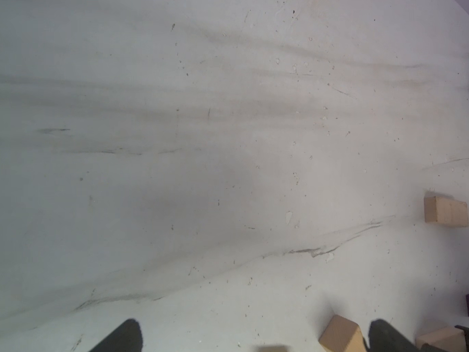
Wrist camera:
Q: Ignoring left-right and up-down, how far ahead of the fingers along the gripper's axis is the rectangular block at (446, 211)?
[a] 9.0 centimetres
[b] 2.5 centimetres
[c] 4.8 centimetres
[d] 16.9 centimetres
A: d
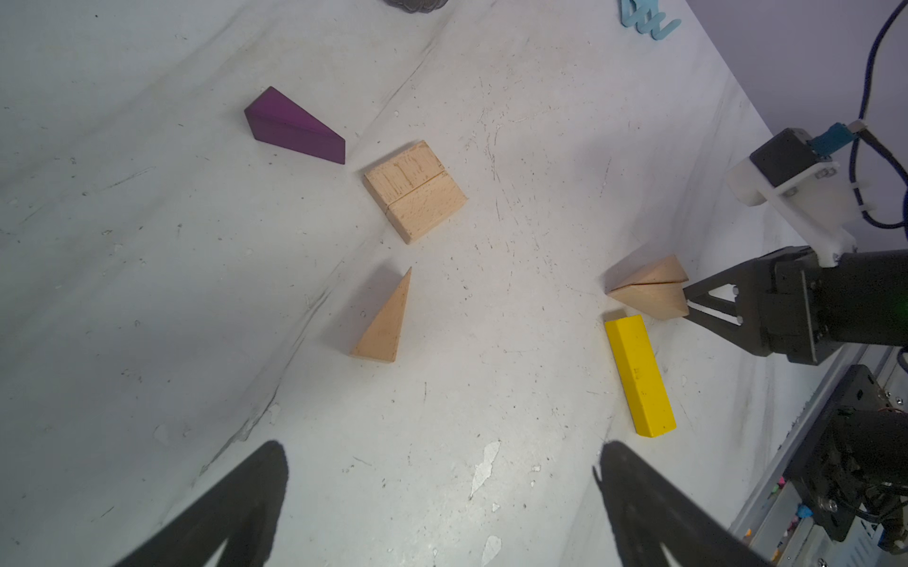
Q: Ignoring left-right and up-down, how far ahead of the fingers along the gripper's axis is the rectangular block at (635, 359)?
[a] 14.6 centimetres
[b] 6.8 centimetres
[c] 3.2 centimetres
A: a
